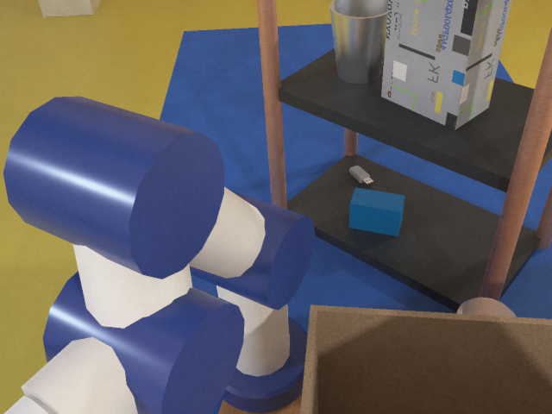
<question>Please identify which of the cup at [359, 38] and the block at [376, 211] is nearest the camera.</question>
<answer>The cup.</answer>
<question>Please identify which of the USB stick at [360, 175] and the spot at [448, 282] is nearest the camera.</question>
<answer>The spot at [448, 282].</answer>
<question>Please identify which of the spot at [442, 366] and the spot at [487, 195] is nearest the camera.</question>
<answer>The spot at [442, 366].</answer>
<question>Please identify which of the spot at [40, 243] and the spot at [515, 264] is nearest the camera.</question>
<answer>The spot at [515, 264].</answer>
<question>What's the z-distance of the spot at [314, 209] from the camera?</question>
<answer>81.9 cm.</answer>
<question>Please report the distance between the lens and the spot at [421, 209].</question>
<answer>80.7 cm.</answer>
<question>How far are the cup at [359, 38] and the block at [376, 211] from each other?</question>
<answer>22.5 cm.</answer>
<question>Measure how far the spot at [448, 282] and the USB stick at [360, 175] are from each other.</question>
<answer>22.3 cm.</answer>
